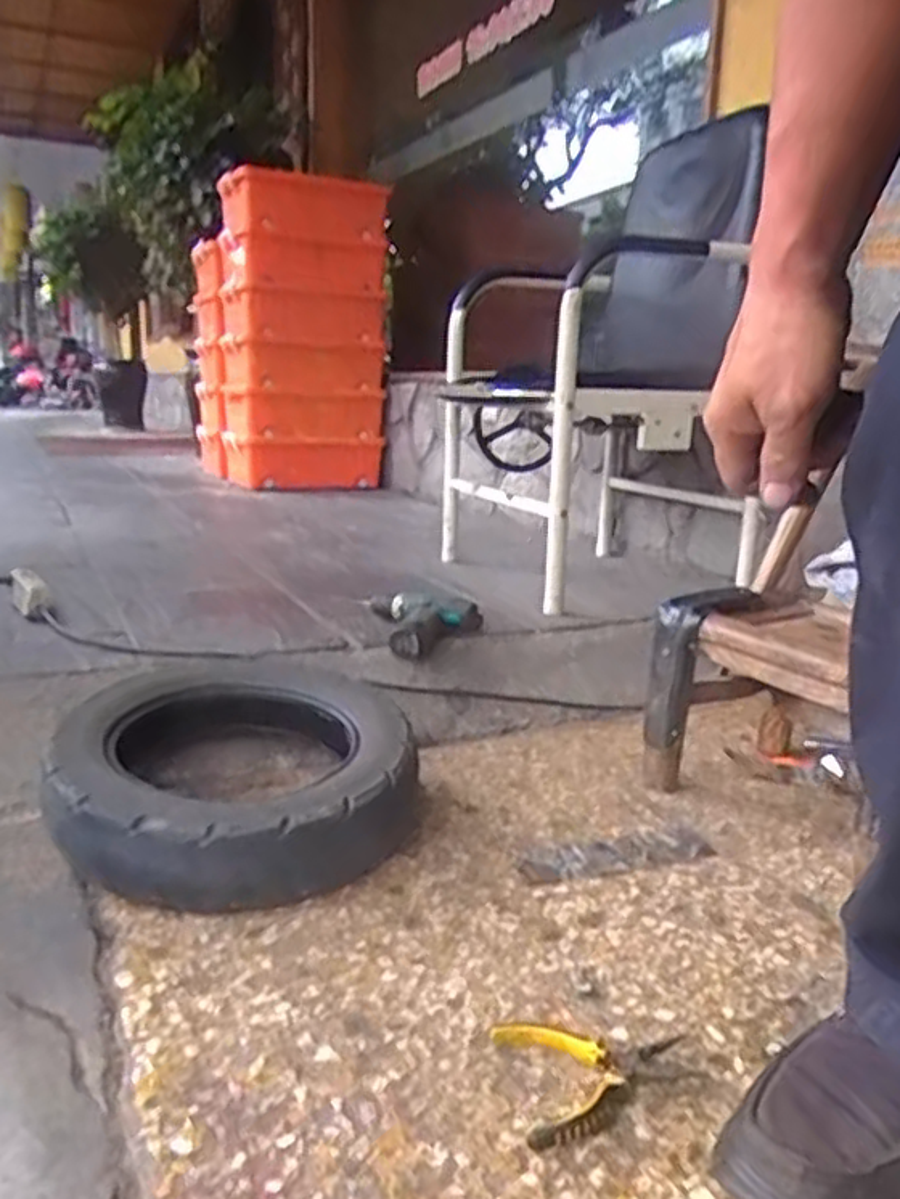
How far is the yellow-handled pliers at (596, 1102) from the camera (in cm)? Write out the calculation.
Opposite edges: (490, 1039), (684, 1039)
Physical size parallel to the image plane ~ 14.0 cm
Size in the image = 684 - 490 = 194 px
Focal length ~ 920 px
Distance = focal length * physical size / size in the image = 920 * 14.0 / 194 = 66.4 cm
